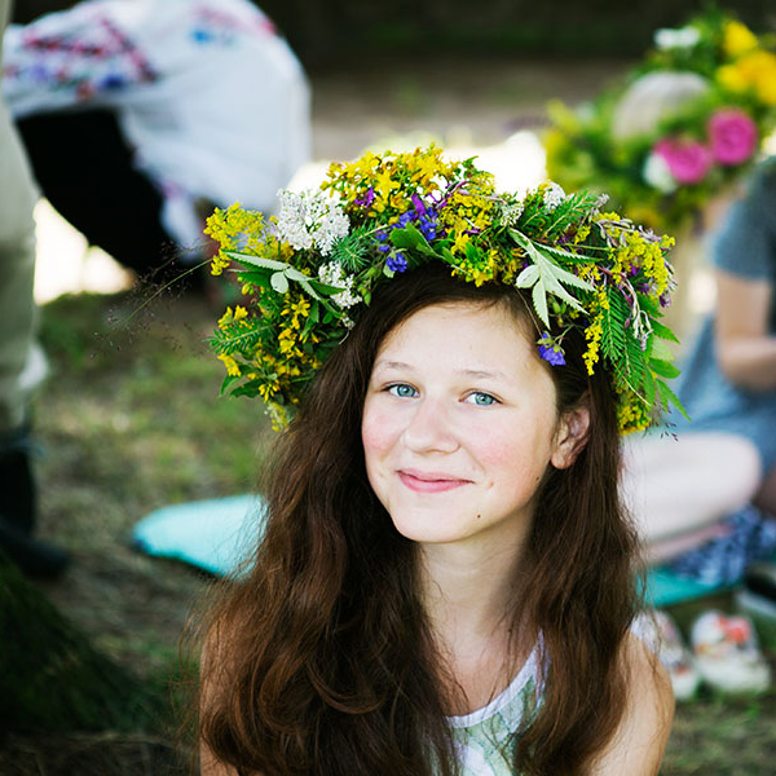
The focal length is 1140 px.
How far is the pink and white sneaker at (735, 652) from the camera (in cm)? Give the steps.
Edges: (730, 615), (730, 694)
Actual span across the line of sight ≈ 20.2 cm
Span in pixels = 694 - 615 = 79 px
Depth = focal length × actual span / span in pixels = 1140 × 20.2 / 79 = 291.5 cm
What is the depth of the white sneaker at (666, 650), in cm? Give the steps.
Edges: (642, 612), (695, 695)
Actual span across the line of sight ≈ 24.4 cm
Span in pixels = √((695 - 642)² + (695 - 612)²) = 98 px
Depth = focal length × actual span / span in pixels = 1140 × 24.4 / 98 = 283.8 cm
